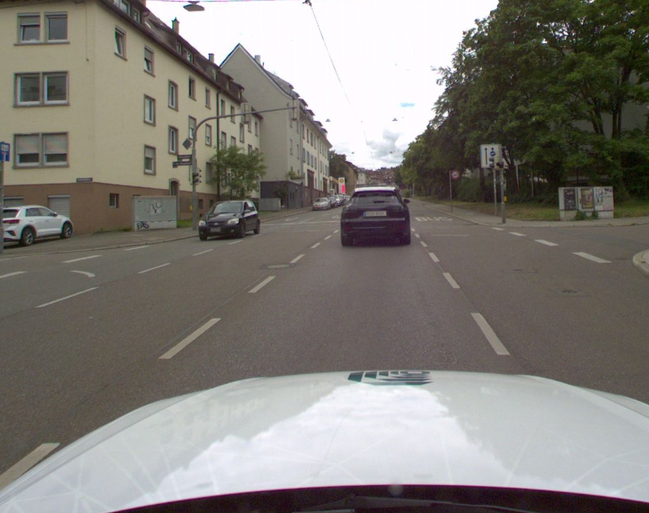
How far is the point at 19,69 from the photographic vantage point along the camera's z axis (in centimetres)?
2448

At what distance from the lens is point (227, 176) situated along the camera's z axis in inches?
1625

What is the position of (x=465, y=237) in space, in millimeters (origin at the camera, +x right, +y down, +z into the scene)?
(4472, -599, 15319)

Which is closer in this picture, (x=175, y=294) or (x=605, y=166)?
(x=175, y=294)

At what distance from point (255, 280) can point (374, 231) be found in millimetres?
5101

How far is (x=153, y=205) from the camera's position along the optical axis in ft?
83.6

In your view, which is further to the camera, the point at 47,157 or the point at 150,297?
the point at 47,157

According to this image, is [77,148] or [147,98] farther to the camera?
[147,98]

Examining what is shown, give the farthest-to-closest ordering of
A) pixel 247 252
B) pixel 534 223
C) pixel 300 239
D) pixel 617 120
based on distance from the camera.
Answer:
1. pixel 617 120
2. pixel 534 223
3. pixel 300 239
4. pixel 247 252

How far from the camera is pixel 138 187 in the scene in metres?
28.8

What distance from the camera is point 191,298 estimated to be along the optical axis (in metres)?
7.74

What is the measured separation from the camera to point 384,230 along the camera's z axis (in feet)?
43.7

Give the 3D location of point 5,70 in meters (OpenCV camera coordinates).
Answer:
(-14.88, -8.80, 24.55)

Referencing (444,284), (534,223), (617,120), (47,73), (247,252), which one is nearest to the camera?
(444,284)

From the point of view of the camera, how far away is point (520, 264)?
9414 millimetres

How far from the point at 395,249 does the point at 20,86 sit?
21982mm

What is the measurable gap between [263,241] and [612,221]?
46.3ft

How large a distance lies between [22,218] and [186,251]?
9.38 metres

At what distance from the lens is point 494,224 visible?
20615 millimetres

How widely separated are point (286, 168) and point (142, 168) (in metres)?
26.6

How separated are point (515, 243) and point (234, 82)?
157 feet

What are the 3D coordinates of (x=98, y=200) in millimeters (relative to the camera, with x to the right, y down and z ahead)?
(-10509, -2760, 25069)

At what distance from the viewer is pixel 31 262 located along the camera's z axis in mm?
14331
